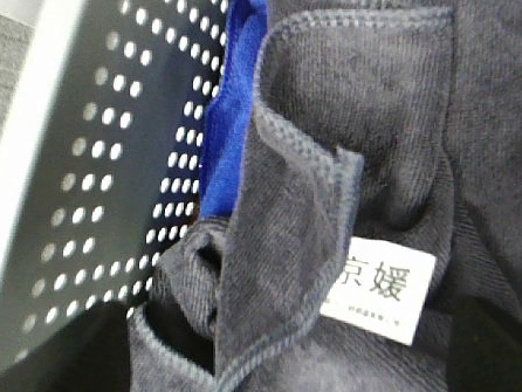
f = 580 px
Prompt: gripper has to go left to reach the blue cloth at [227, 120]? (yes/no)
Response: yes

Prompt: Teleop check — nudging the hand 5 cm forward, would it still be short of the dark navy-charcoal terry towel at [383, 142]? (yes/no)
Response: yes

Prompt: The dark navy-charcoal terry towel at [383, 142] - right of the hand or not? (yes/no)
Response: yes

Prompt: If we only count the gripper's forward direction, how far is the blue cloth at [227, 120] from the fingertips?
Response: I'd say 0.12 m.

